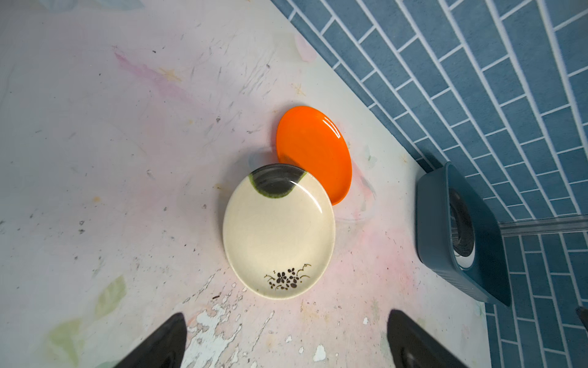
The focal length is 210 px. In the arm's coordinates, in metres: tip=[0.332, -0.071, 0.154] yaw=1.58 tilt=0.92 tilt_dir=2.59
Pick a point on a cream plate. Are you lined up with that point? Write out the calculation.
Cream plate: at (278, 232)
Where the gripper would land if lowered vertically: (202, 291)
Error right in the image ≈ 0.087 m
Error up in the image ≈ 0.060 m
Image right, in the arm's axes = (cos(yaw), sin(yaw)) = (cos(1.58), sin(1.58)) = (-0.009, 1.000)
Image up, in the arm's axes = (-sin(yaw), cos(yaw)) = (-1.000, -0.009)
Move = error right * image right + error up * image up = 0.087 * (-0.009, 1.000) + 0.060 * (-1.000, -0.009) = (-0.061, 0.086) m
Target = tip + move = (0.332, -0.071) + (-0.061, 0.086) = (0.271, 0.015) m
Distance to move = sqrt((-0.061)^2 + 0.086^2) = 0.105 m
Lined up (within 0.02 m)? 0.105 >= 0.02, so no
